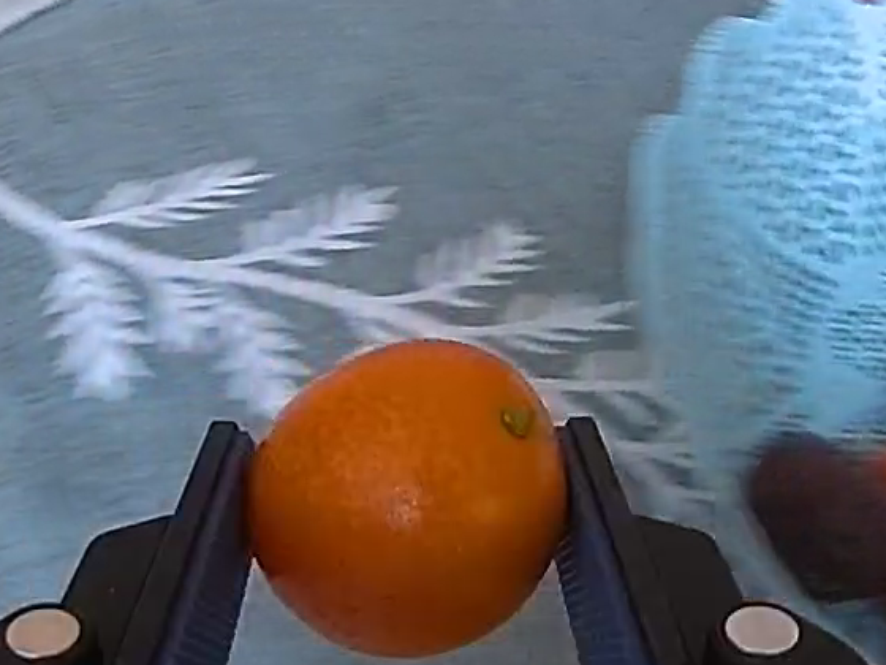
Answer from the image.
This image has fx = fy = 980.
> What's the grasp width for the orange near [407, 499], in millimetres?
Somewhere near 36 mm.
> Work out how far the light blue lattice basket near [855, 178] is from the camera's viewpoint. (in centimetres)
The depth is 25 cm.
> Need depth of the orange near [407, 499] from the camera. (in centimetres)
That's 10 cm.
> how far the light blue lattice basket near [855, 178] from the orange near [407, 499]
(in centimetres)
My estimate is 20 cm.
